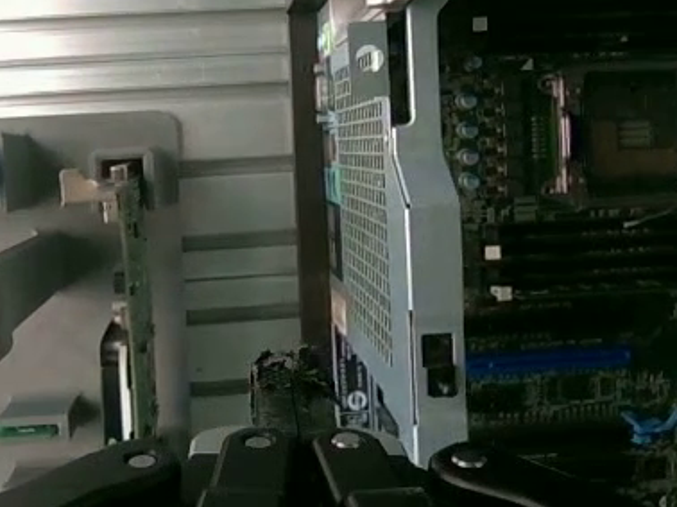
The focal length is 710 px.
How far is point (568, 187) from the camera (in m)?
0.366
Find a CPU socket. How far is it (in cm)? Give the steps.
Location: (629, 122)
Edge pixels: (626, 63), (631, 202)
Span in the image = √((631 - 626)² + (202 - 63)²) = 139 px
Real span ≈ 7.4 cm
Depth = focal length × real span / span in the image = 710 × 7.4 / 139 = 37.8 cm
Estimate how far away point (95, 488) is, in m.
0.092
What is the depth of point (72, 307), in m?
0.372
